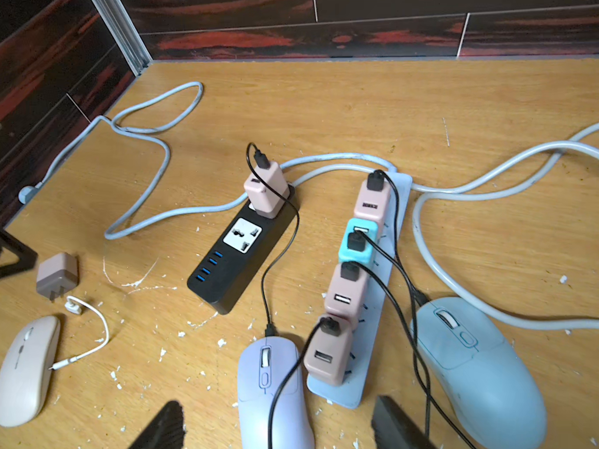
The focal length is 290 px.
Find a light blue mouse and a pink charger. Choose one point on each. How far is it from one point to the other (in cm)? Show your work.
Light blue mouse: at (481, 373), depth ~ 20.9 cm
Pink charger: at (57, 274), depth ~ 37.3 cm
Difference across the image ~ 42.7 cm
Depth difference = 37.3 - 20.9 = 16.4 cm
Straight-line distance = sqrt(difference across the image**2 + depth difference**2) = sqrt(42.7**2 + 16.4**2) = 45.7 cm
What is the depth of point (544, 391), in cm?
22.4
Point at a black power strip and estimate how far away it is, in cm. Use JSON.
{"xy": [214, 296], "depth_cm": 29.8}
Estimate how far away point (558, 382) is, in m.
0.224
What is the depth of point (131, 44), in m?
0.678
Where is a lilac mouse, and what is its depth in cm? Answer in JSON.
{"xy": [275, 440], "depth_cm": 22.1}
